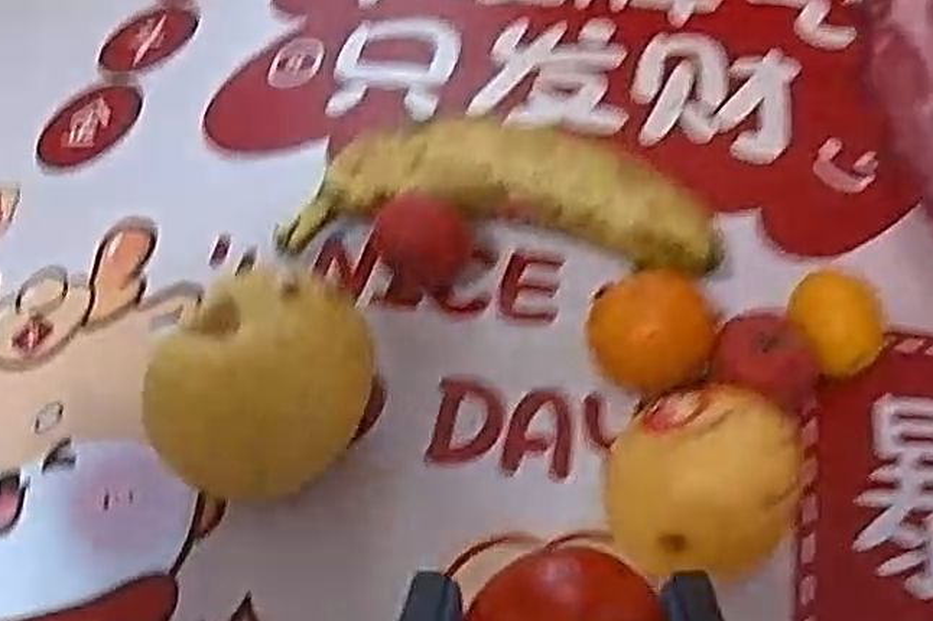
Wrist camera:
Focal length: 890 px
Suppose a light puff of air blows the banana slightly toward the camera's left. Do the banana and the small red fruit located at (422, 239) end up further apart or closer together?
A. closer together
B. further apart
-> A
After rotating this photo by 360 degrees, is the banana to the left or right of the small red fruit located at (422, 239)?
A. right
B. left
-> A
